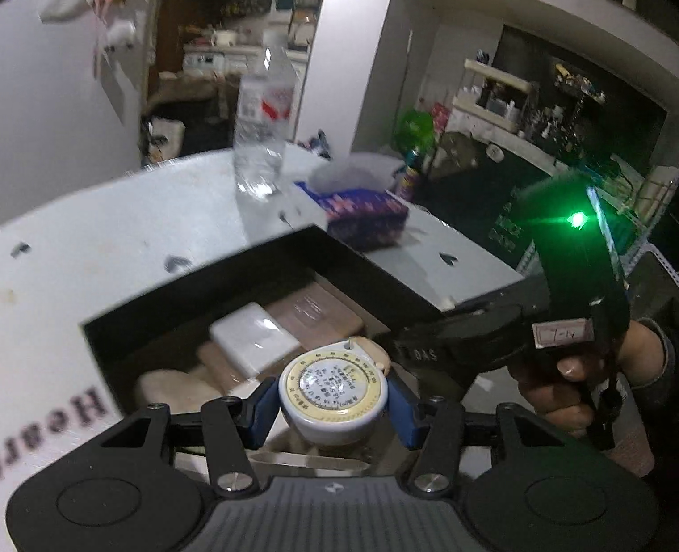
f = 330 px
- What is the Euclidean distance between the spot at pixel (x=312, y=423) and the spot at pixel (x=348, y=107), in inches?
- Somewhere around 66.5 in.
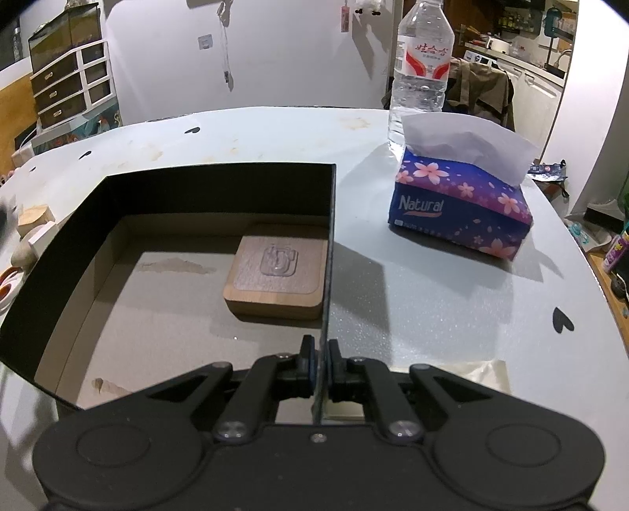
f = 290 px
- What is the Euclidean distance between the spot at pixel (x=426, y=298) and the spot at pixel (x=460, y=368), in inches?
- Somewhere around 2.2 in.
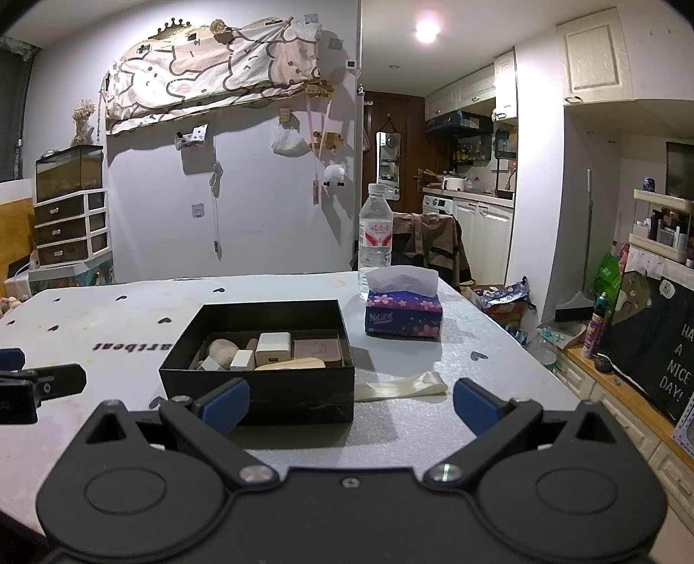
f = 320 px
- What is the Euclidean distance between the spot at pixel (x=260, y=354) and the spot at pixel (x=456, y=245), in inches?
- Somewhere around 42.4 in.
